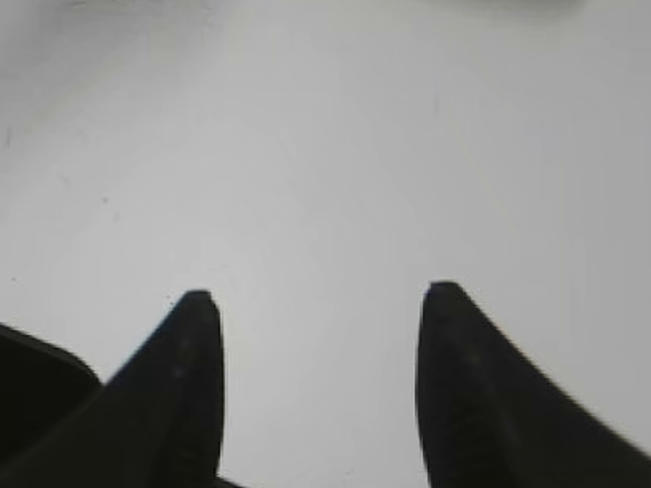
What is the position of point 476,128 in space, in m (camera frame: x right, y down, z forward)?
(0.086, -0.066, 0.441)

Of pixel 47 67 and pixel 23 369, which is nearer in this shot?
pixel 23 369

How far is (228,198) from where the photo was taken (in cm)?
41.1

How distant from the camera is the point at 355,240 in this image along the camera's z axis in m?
0.400

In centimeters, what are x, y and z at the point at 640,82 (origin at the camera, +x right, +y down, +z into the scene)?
(18.9, -9.7, 46.5)

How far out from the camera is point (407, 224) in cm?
40.6

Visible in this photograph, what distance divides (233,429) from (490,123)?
222 mm

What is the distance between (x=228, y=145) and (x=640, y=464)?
371mm

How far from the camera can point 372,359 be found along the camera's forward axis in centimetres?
36.7

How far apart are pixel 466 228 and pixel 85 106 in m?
0.224

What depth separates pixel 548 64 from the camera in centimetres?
47.0

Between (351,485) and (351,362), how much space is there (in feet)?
0.176

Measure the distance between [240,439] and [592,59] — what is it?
1.012ft

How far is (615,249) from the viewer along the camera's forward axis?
0.402 meters

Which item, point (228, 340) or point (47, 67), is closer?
point (228, 340)

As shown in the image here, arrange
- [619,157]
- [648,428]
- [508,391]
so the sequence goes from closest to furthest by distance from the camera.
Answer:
[508,391] < [648,428] < [619,157]

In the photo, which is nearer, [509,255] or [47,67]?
[509,255]

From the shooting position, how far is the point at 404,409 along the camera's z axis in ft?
1.167

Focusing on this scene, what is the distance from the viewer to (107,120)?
43.7 centimetres

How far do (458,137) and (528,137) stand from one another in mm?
40

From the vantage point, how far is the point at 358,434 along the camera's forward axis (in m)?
0.349

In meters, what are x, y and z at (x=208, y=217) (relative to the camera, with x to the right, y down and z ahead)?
(-0.061, -0.014, 0.404)

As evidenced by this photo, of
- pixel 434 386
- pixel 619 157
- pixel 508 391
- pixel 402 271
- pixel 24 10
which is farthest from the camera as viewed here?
pixel 24 10
